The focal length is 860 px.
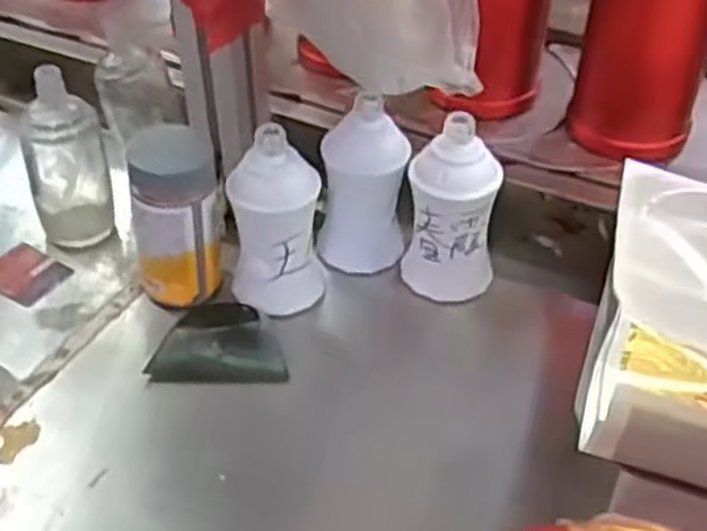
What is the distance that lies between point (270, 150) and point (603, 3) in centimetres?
26.4

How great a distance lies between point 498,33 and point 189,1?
0.249 meters

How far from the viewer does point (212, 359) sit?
517mm

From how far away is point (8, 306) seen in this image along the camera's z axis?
0.551 m

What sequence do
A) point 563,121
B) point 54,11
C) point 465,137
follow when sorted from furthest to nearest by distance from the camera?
point 54,11 → point 563,121 → point 465,137

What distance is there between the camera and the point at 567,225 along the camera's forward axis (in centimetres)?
60.0

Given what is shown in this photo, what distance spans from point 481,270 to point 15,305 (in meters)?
0.304

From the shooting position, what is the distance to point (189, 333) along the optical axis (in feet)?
1.733

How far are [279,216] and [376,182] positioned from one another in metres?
0.076

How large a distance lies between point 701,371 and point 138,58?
0.422 m

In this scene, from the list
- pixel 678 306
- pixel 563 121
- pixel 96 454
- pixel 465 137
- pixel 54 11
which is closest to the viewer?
pixel 678 306

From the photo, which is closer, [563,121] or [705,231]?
[705,231]

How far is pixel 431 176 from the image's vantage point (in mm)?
514

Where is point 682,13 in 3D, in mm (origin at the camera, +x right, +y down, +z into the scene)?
(216, -165, 573)

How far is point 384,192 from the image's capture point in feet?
1.836

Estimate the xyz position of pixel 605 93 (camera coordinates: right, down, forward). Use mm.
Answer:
(181, -123, 624)

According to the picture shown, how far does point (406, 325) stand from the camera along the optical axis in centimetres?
57.4

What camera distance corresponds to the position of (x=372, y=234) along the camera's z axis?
1.889ft

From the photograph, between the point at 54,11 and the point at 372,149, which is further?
the point at 54,11

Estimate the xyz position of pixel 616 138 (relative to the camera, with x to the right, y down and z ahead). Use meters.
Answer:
(0.193, -0.093, 0.638)

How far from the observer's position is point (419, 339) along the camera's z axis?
1.882 ft

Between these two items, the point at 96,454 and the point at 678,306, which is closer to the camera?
the point at 678,306

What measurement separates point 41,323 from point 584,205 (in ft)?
1.200
